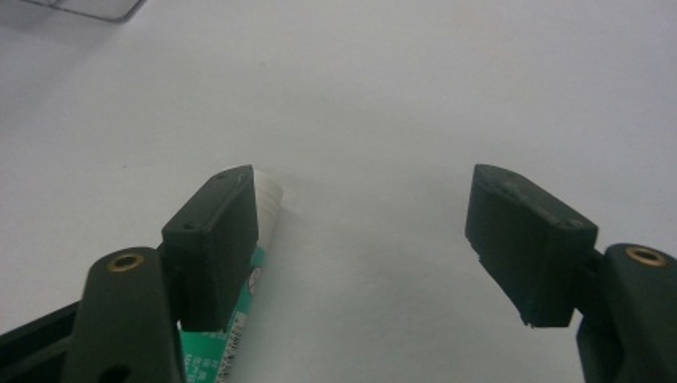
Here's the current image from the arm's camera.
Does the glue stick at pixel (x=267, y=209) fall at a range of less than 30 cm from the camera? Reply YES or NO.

YES

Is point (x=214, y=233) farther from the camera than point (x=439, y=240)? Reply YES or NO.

NO

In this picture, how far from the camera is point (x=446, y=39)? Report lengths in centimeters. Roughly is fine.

20 cm from the camera.

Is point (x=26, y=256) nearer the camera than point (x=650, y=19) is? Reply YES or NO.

YES

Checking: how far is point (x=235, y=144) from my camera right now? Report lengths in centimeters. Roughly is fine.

Close to 16 cm.

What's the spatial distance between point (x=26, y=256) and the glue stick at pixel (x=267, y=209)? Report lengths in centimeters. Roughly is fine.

My estimate is 10 cm.

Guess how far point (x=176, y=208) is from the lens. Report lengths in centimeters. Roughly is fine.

That's 14 cm.

